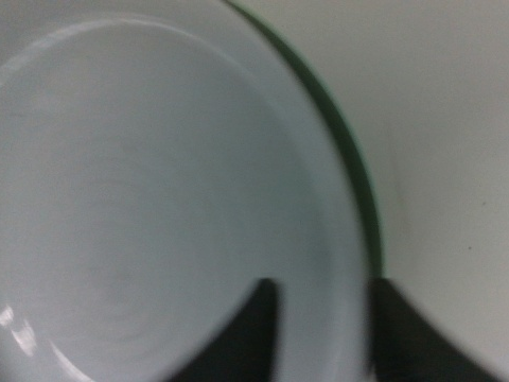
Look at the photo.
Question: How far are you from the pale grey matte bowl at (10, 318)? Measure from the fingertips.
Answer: 14.0 cm

